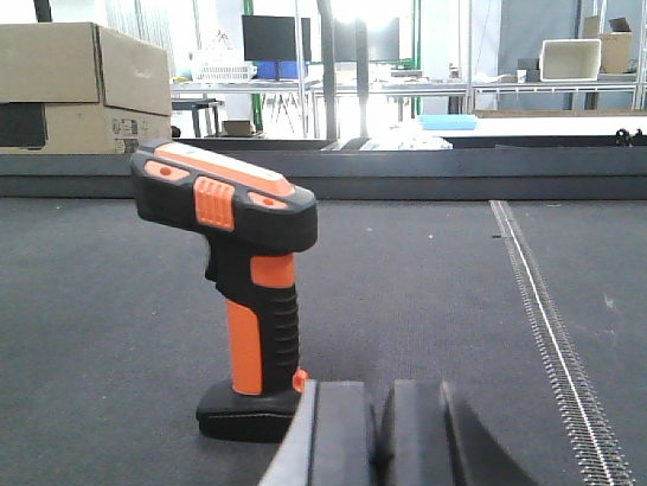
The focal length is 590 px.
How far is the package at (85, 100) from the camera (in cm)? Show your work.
Physical size ≈ 21.4 cm
Endpoints: (85, 23), (85, 153)
Size in the image = 153 - 23 = 130 px
Depth = focal length · physical size / size in the image = 590 · 21.4 / 130 = 97.1 cm
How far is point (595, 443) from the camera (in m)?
0.376
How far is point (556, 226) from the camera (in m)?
0.820
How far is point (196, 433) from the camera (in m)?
0.392
